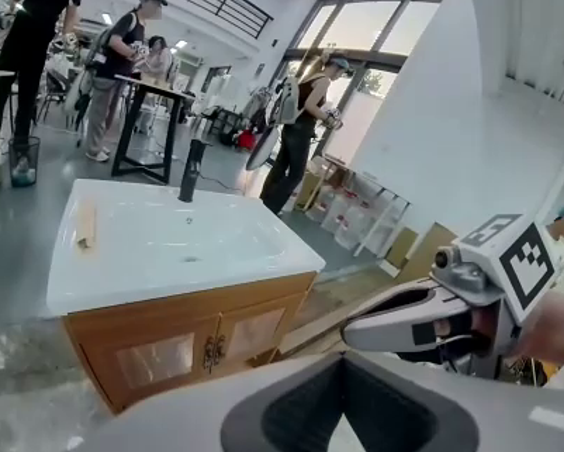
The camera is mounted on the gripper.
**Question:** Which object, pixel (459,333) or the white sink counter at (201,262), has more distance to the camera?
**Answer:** The white sink counter at (201,262) lies farther out.

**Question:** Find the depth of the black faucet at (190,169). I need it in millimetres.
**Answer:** The camera is 587 millimetres from the black faucet at (190,169).

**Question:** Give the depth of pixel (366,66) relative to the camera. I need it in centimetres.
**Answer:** It's 287 centimetres away.

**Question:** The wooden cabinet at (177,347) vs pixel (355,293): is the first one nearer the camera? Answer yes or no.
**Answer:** yes

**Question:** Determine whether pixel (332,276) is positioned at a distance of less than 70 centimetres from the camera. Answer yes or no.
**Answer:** no

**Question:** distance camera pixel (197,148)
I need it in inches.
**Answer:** About 22 inches from the camera.

